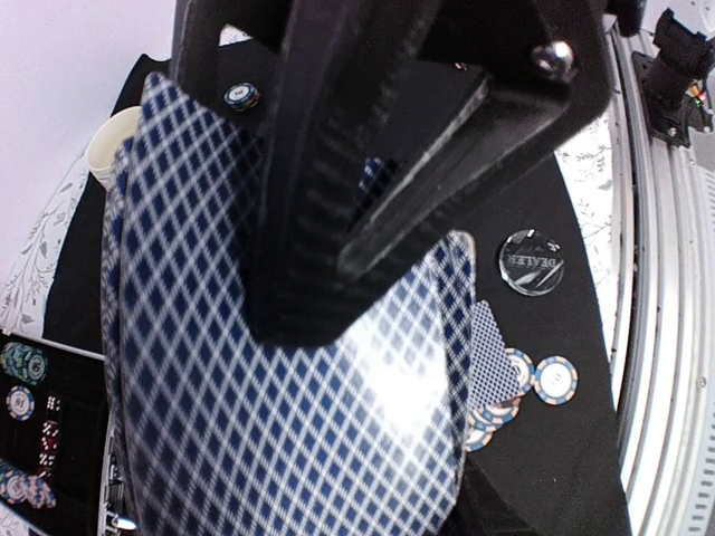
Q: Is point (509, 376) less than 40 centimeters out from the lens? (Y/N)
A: Y.
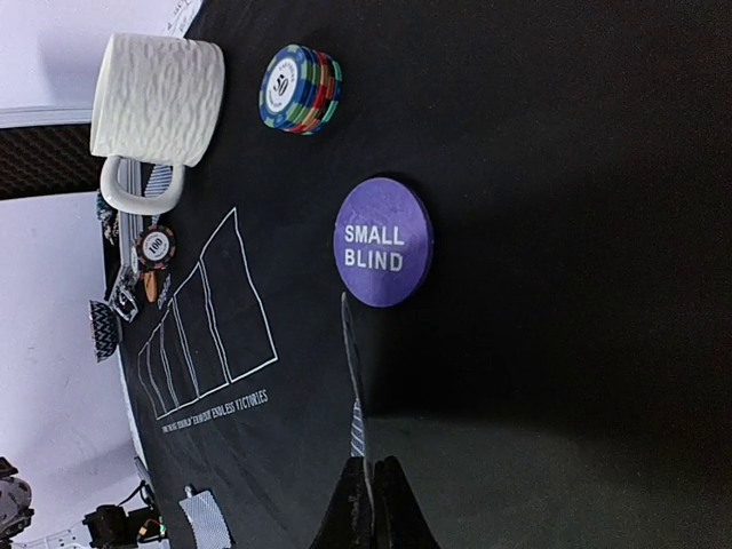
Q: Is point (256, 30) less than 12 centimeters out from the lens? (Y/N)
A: N.
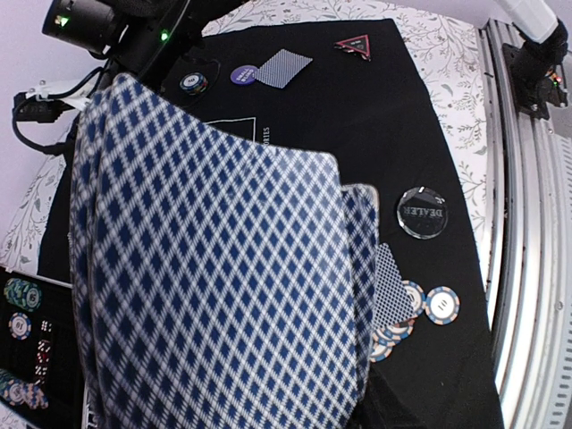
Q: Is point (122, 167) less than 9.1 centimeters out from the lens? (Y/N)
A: Y.
